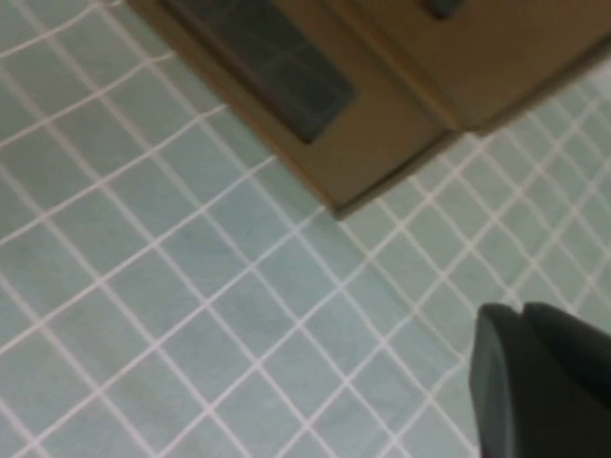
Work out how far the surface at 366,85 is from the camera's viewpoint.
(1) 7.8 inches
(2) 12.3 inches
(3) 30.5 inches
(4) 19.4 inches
2
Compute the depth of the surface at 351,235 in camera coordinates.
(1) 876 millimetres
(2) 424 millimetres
2
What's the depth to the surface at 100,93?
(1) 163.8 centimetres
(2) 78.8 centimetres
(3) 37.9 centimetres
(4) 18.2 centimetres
3
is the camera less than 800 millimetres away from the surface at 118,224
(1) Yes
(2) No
1
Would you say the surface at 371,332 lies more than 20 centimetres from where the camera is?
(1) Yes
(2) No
1
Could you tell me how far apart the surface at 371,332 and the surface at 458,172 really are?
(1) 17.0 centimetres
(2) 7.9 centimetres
1
